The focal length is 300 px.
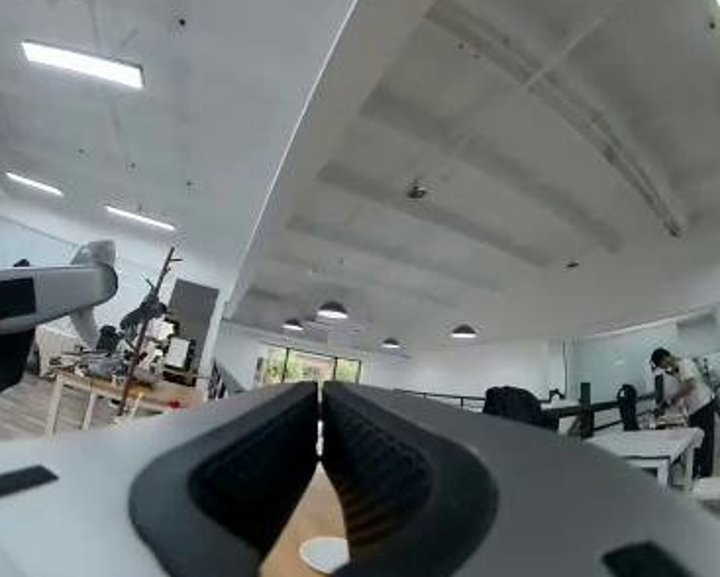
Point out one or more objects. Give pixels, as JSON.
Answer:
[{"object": "plate", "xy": [326, 552]}]

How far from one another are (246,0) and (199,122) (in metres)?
1.793

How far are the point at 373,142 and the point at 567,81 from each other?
2077 mm

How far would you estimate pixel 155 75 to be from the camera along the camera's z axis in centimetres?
226.2

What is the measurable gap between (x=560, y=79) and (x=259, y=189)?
4067 millimetres

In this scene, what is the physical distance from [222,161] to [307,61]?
2.164 m

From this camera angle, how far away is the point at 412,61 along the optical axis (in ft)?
7.031

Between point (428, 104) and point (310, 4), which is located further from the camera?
point (428, 104)

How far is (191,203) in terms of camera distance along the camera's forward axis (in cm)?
489.3

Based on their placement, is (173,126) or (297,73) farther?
(173,126)

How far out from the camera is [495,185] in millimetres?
3728

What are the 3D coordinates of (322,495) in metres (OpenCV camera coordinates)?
(-0.105, 0.698, 0.916)

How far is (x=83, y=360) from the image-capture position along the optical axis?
1.511 meters

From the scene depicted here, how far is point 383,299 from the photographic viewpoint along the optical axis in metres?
8.724

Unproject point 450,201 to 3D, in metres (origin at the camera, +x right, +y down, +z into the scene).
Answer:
(1.346, -1.246, 4.199)

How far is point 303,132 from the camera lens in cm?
123.3

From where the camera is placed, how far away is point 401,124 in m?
2.849

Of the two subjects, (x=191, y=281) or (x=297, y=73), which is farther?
(x=191, y=281)
